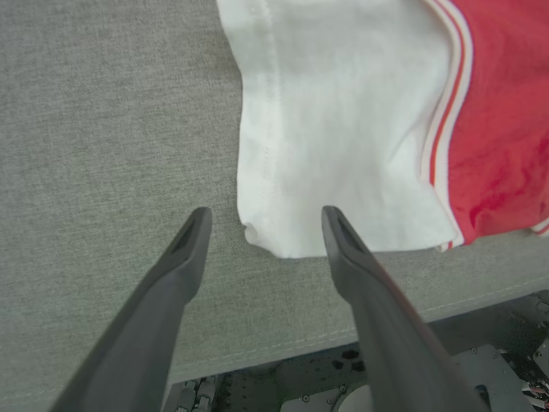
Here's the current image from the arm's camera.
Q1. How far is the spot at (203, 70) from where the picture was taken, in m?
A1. 0.123 metres.

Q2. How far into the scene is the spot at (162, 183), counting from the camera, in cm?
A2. 12.4 centimetres.

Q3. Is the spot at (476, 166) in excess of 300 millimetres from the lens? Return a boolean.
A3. False

